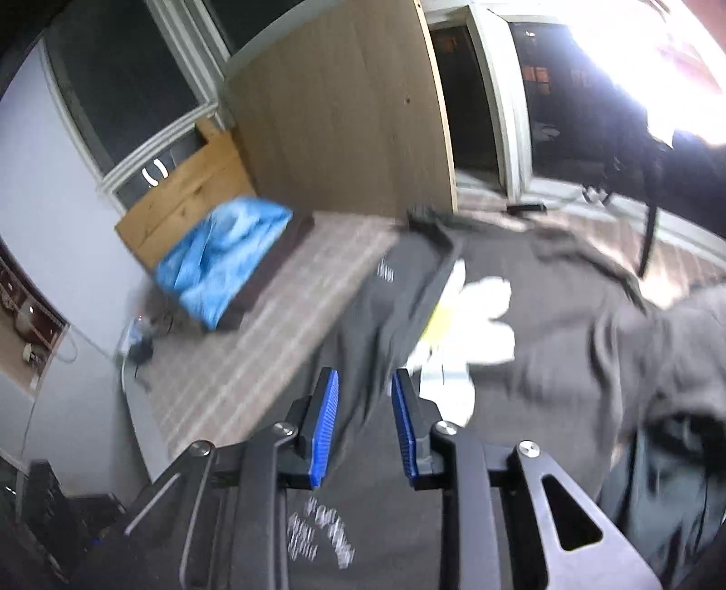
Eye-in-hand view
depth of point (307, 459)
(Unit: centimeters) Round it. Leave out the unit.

7

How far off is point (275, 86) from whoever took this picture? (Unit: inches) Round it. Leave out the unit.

17

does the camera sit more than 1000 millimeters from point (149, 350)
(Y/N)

N

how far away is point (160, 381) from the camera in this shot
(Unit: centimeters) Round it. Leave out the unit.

45

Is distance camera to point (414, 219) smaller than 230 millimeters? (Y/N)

N

